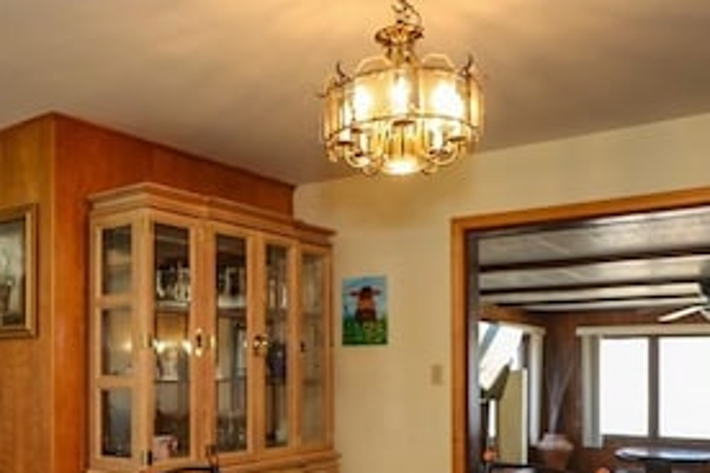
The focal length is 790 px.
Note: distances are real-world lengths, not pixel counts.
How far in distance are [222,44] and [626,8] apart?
4.24 feet

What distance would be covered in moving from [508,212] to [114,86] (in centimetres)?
208

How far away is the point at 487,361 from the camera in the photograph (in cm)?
940

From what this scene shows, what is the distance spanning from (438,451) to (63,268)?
2.17 metres

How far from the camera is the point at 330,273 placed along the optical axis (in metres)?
4.60

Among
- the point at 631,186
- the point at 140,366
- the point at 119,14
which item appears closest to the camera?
the point at 119,14

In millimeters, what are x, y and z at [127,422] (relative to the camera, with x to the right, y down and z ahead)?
(-1008, 822, 3318)

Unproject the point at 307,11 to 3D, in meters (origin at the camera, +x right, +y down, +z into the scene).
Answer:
(-0.17, -0.69, 2.63)

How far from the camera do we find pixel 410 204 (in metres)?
4.51

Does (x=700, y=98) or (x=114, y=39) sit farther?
(x=700, y=98)

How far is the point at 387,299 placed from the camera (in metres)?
4.48

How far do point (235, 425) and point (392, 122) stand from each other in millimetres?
2079

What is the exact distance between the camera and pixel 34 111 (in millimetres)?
3400

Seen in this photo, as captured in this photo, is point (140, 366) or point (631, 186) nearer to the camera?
point (140, 366)

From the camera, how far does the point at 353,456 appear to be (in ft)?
14.5

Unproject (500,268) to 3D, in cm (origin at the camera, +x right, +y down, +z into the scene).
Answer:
(118, 30, 697)

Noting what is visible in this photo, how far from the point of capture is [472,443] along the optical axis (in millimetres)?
4180

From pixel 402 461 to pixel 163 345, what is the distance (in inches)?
62.2

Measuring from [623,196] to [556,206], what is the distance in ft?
0.96

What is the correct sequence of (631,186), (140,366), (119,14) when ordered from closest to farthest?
(119,14)
(140,366)
(631,186)

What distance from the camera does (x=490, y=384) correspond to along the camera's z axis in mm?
9405

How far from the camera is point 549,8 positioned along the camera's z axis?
2.74m

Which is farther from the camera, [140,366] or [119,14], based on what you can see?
[140,366]
